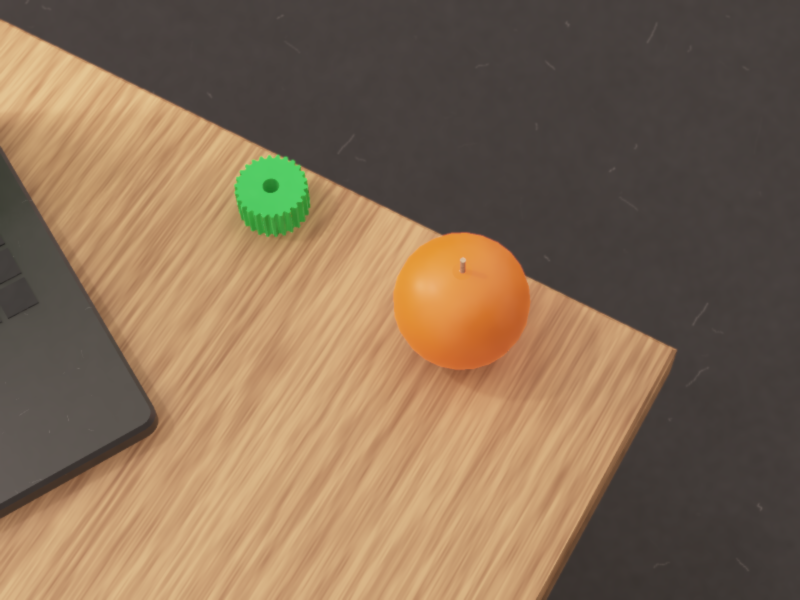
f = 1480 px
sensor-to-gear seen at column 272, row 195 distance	0.720 meters
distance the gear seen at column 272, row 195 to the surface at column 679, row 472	0.744 meters
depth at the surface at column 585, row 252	1.466 meters
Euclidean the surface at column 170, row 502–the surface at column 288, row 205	0.153 meters
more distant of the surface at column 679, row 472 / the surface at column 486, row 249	The surface at column 679, row 472
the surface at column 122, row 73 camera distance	1.578 meters
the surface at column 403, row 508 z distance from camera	0.665 meters
